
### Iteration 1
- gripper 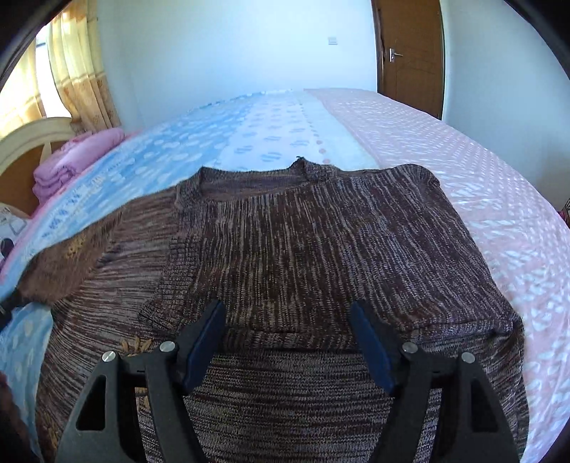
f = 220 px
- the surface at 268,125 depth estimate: 16.5 inches

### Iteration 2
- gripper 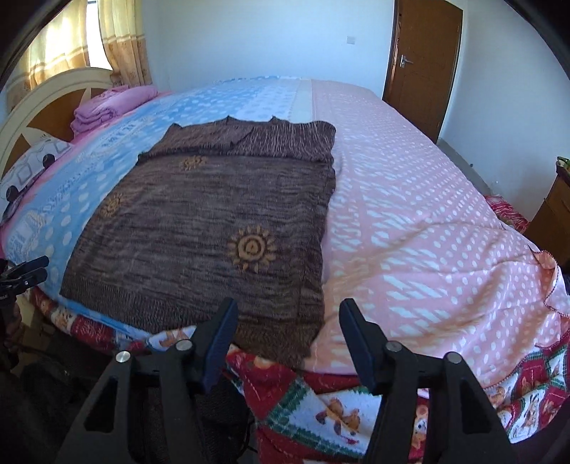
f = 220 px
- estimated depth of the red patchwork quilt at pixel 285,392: 4.6 inches
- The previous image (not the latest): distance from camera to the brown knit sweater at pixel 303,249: 5.9 inches

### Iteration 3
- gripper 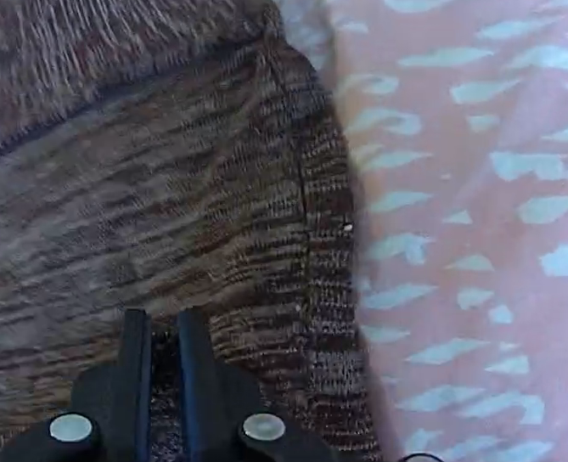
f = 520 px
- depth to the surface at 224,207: 6.2 inches
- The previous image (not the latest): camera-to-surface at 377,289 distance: 7.1 inches
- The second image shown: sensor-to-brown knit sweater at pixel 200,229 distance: 10.1 inches
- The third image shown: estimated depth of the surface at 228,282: 5.8 inches
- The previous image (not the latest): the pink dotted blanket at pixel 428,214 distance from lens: 10.6 inches
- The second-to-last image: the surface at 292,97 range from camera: 27.4 inches
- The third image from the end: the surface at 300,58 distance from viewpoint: 57.7 inches
